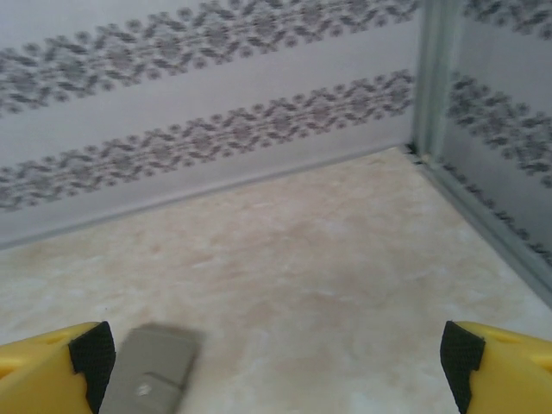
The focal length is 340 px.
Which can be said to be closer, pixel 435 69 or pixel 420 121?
pixel 435 69

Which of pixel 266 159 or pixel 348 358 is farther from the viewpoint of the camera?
pixel 266 159

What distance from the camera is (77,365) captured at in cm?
7.8

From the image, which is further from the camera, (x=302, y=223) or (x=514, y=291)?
(x=302, y=223)

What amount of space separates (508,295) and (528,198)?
13.1 centimetres

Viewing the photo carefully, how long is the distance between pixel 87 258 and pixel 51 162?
144 mm

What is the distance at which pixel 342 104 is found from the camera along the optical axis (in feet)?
1.633

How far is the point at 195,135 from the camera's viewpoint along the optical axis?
482 millimetres

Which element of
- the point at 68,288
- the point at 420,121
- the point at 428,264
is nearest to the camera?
the point at 428,264

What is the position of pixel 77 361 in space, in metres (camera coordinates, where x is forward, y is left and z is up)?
(0.078, 0.046, -0.035)

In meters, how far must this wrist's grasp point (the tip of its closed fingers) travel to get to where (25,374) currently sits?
0.057

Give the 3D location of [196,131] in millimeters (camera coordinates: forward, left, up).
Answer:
(479, 113, 112)

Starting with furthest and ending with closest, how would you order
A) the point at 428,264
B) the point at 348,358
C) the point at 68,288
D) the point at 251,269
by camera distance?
the point at 68,288 → the point at 251,269 → the point at 428,264 → the point at 348,358

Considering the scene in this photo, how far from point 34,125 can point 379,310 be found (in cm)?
46.9

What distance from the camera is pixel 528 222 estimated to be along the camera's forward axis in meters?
0.383

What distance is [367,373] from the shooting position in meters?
0.281

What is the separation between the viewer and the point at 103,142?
462 millimetres

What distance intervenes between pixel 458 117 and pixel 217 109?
333 mm

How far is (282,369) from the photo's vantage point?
0.968ft

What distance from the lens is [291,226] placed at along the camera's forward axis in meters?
0.430

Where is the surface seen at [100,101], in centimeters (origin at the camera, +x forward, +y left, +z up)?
(42.8, 22.4, 13.9)

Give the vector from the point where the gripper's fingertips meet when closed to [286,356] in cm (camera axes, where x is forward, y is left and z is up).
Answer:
(21.0, -0.9, -9.6)

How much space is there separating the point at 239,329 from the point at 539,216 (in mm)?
344

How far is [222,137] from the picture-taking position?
492mm

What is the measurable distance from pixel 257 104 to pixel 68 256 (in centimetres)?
33.1

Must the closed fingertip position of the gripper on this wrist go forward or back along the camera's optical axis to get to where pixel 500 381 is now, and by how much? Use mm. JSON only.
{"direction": "back", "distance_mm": 23}

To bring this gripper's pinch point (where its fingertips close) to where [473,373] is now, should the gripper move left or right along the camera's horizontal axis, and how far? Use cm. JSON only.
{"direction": "right", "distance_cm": 4.6}
